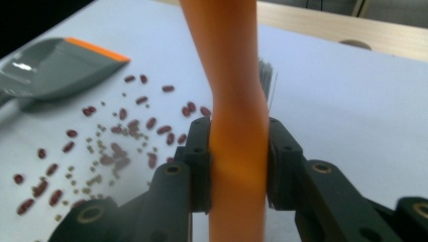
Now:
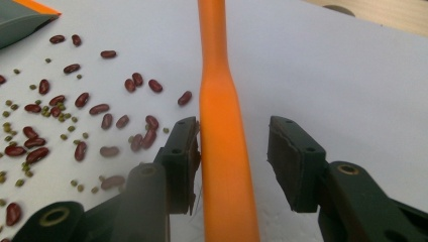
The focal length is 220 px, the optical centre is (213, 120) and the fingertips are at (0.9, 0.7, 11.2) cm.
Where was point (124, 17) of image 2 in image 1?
[178, 59]
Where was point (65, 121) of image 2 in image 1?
[139, 139]
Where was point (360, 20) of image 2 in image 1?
[374, 52]
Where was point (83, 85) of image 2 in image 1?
[150, 111]
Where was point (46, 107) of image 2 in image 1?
[125, 128]
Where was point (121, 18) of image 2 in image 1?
[176, 60]
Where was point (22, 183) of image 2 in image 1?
[113, 183]
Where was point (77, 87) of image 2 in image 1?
[146, 113]
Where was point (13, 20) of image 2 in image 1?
[102, 67]
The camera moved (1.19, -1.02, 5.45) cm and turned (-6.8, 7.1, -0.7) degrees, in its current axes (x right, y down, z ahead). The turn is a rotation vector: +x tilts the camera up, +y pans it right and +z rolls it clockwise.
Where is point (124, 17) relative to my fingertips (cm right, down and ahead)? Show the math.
Match in image 1: (178, 59)
Lens distortion: small
With the camera's turn undone = (178, 59) rotated by (6.8, -7.1, 0.7) degrees = (148, 27)
Shift in x = 148 - 124 = 24 px
Pixels from centre = 148 - 213 = -65 px
Depth = (focal length * move right - pixels from centre * move ahead) / shift = (220 * 1.19 - (-65) * 5.45) / 24 = (261.8 - (-354.25)) / 24 = 616.05 / 24 = 25.7 cm
Right of the camera = (x - centre x) * depth / focal length = (124 - 213) * 25.7 / 220 = -10.4 cm
Down from the camera = (y - centre y) * depth / focal length = (17 - 120) * 25.7 / 220 = -12.0 cm
Offset = (right, down, depth) - fingertips = (-10.4, -12.0, 25.7) - (0.9, 0.7, 11.2) = (-11.3, -12.7, 14.5) cm
Between the fingers? no
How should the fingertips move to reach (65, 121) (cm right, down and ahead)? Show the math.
Match in image 1: (139, 139)
Lens distortion: small
With the camera's turn undone = (139, 139) rotated by (6.8, -7.1, 0.7) degrees = (107, 112)
Shift in x = 107 - 65 = 42 px
Pixels from centre = 107 - 213 = -106 px
Depth = (focal length * move right - pixels from centre * move ahead) / shift = (220 * 1.19 - (-106) * 5.45) / 42 = (261.8 - (-577.7)) / 42 = 839.5 / 42 = 20.0 cm
Right of the camera = (x - centre x) * depth / focal length = (65 - 213) * 20.0 / 220 = -13.5 cm
Down from the camera = (y - centre y) * depth / focal length = (121 - 120) * 20.0 / 220 = 0.1 cm
Offset = (right, down, depth) - fingertips = (-13.5, 0.1, 20.0) - (0.9, 0.7, 11.2) = (-14.4, -0.6, 8.8) cm
Between the fingers? no
